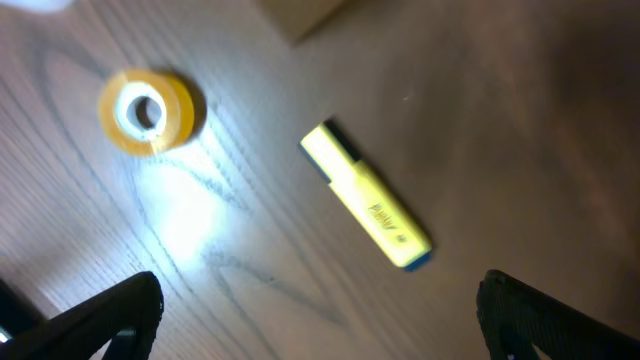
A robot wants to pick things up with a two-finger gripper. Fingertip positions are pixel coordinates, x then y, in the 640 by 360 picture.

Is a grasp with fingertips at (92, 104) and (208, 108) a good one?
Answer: Yes

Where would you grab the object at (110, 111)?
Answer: [[93, 114], [206, 113]]

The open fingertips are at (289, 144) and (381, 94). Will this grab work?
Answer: No

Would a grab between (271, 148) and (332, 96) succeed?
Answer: No

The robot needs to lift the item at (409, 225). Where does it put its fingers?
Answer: [[342, 221], [399, 179]]

